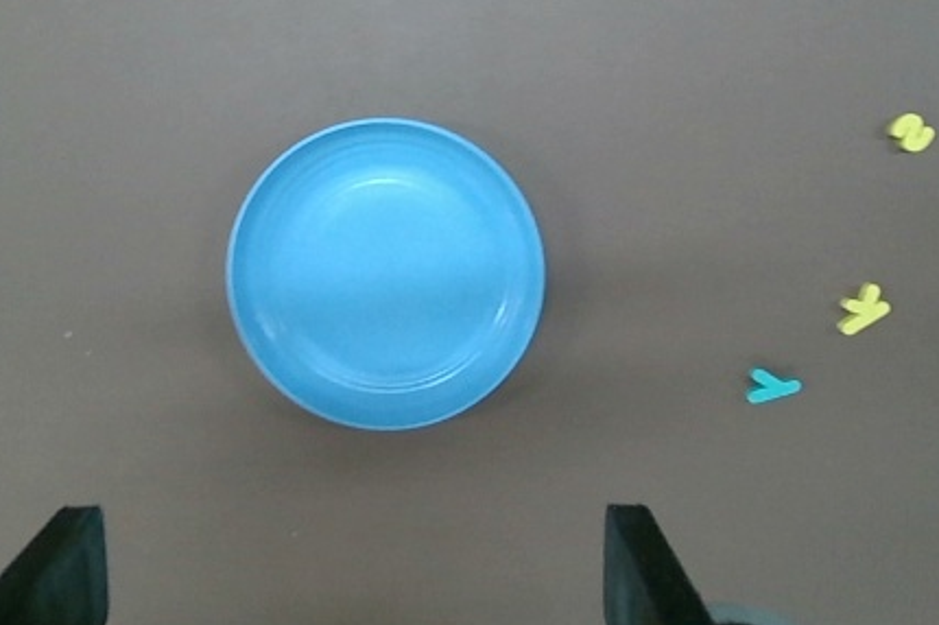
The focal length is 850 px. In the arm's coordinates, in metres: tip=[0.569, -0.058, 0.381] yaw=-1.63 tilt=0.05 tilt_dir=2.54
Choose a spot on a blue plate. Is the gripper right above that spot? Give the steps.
Blue plate: pixel (387, 258)
Spot straight below the gripper: (409, 224)
Error right in the image: about -0.015 m
Error up in the image: about -0.021 m
Image right, in the arm's axes = (cos(yaw), sin(yaw)) = (cos(-1.63), sin(-1.63)) = (-0.059, -0.998)
Image up, in the arm's axes = (-sin(yaw), cos(yaw)) = (0.998, -0.059)
Move = error right * image right + error up * image up = -0.015 * (-0.059, -0.998) + (-0.021) * (0.998, -0.059) = (-0.020, 0.016) m
New position = tip + move = (0.569, -0.058) + (-0.020, 0.016) = (0.549, -0.042) m
Length of the move = sqrt((-0.020)^2 + 0.016^2) = 0.026 m
Lined up (within 0.02 m)? 0.026 >= 0.02, so no
